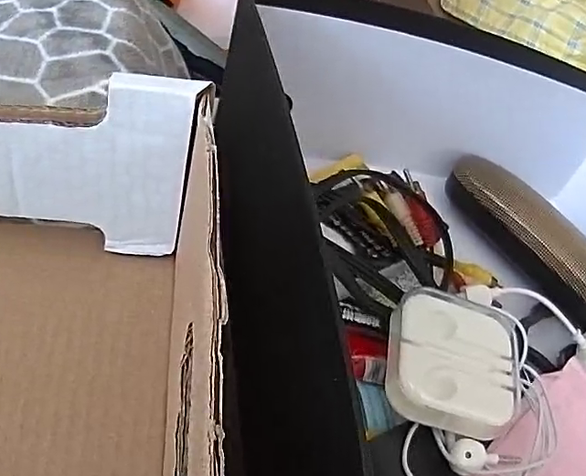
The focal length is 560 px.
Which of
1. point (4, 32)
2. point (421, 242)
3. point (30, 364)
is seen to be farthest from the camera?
point (421, 242)

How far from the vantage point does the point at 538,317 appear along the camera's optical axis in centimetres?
30.4

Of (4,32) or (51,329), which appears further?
(4,32)

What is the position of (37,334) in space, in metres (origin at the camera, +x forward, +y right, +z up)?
(0.146, -0.072, -0.026)

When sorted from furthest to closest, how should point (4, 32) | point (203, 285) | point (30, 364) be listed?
1. point (4, 32)
2. point (30, 364)
3. point (203, 285)

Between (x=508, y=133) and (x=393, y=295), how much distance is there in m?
0.17

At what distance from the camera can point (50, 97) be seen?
0.22m

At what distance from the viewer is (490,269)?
329 millimetres

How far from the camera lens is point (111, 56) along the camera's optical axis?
24.5 cm

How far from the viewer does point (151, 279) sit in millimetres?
166

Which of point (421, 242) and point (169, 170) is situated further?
point (421, 242)

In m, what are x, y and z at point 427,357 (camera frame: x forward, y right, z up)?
(0.230, 0.057, -0.047)

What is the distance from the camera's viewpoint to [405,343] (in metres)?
0.23

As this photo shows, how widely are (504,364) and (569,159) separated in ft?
0.71

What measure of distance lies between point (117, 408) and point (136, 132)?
0.07 metres

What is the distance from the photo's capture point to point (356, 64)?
0.31 m

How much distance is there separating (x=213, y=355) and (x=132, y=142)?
7.3cm

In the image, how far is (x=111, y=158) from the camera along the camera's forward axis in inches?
5.74

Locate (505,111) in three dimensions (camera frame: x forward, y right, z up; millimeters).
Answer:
(345, 139, 86)

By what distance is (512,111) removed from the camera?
0.35 meters

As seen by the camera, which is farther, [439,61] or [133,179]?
[439,61]

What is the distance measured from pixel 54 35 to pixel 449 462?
266mm

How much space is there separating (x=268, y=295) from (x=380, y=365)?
0.257ft
